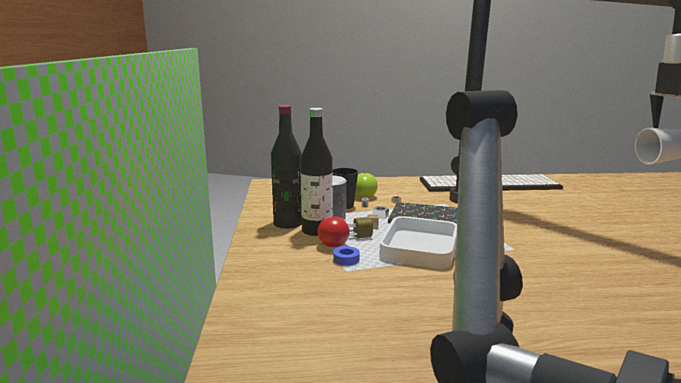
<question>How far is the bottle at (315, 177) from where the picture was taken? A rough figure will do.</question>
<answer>~45 in</answer>
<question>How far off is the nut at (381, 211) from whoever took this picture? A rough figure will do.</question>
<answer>~51 in</answer>
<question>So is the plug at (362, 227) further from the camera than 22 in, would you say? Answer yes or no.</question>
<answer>yes</answer>
